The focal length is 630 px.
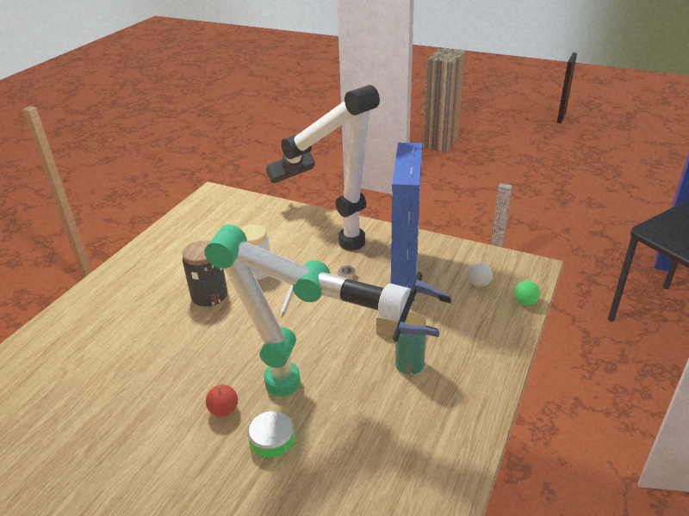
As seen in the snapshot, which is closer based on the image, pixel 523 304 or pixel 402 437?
pixel 402 437

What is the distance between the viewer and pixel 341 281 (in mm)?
1123

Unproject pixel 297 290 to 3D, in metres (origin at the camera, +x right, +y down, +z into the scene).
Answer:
(-0.086, 0.059, 1.148)

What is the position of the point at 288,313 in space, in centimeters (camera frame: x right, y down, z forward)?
(-12.9, 12.9, 145.5)

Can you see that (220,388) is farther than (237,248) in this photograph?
Yes

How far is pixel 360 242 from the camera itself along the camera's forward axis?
1637mm

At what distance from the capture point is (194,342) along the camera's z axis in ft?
4.547

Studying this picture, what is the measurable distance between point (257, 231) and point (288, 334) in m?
0.380

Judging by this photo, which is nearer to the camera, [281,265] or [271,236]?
[281,265]

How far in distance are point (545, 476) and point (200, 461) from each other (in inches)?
54.61

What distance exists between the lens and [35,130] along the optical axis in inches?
98.48

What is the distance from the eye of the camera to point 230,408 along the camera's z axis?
1.192m

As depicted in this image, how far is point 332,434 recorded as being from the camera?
1.173m

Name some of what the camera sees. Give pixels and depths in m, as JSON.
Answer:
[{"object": "ball", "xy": [480, 274], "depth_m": 1.474}, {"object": "nut", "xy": [347, 272], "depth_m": 1.566}, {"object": "jar", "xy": [411, 347], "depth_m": 1.236}]

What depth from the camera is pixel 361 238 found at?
64.38 inches

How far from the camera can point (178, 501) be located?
1.071 metres

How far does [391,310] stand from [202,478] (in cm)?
44.6

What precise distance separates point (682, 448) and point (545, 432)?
454 mm
